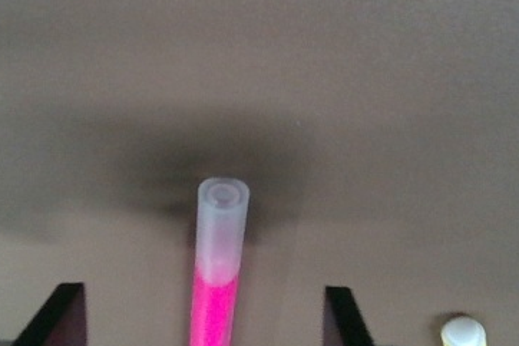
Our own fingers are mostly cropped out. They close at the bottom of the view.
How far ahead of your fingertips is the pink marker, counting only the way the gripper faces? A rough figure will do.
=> approximately 30 mm
